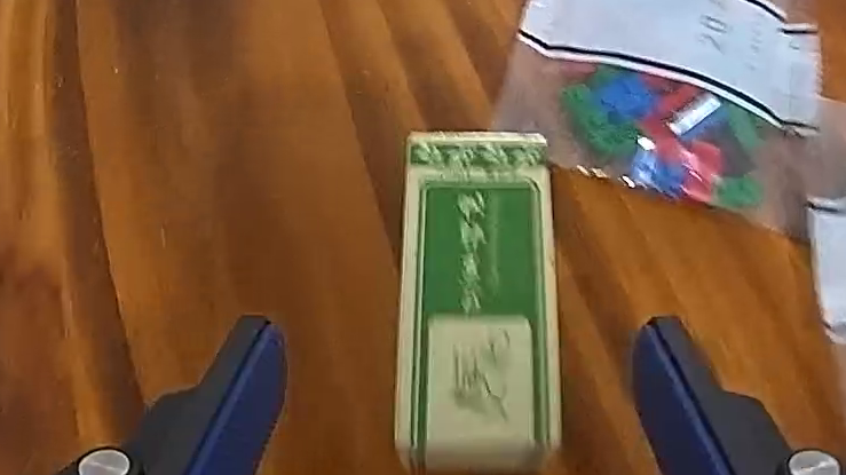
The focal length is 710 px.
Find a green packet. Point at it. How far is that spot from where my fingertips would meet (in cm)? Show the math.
Where the fingertips would meet: pixel (457, 322), depth ≈ 13.1 cm
Green packet: pixel (475, 334), depth ≈ 13.3 cm
Ahead = object depth − fingertip depth = 13.3 − 13.1 = 0.2 cm
Right of the fingertips ≈ 0.4 cm
Down from the fingertips ≈ 0.3 cm
Straight-line distance = √(ahead² + right² + down²) = √(0.2² + 0.4² + 0.3²) = 0.5 cm
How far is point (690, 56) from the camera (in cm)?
19.0
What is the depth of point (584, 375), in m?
0.16
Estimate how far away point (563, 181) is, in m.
0.19
